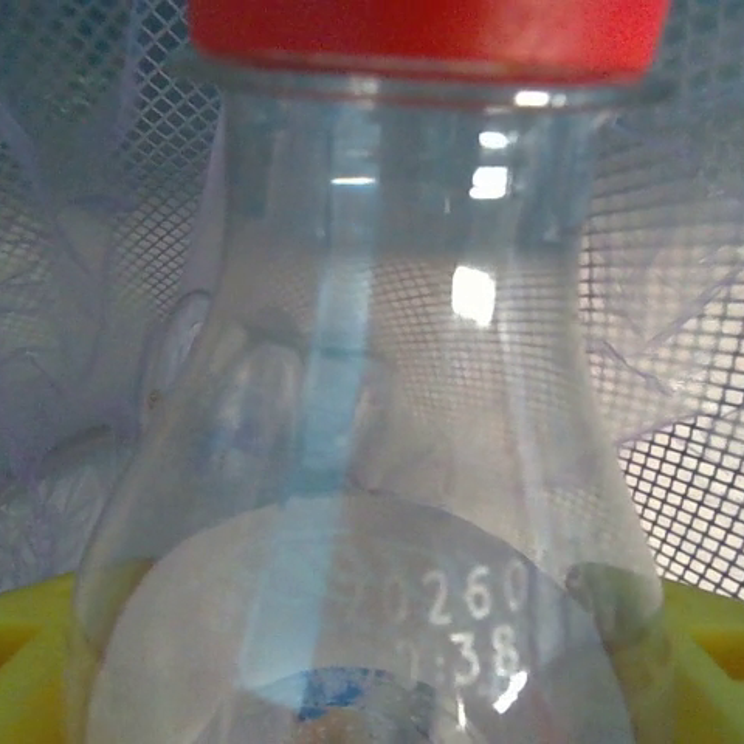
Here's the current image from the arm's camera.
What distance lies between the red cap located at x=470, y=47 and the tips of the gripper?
75 millimetres, roughly.
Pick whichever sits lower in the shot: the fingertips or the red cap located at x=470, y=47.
In the shot, the fingertips appear lower than the red cap located at x=470, y=47.
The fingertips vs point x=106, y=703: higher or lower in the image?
The fingertips are higher in the image.
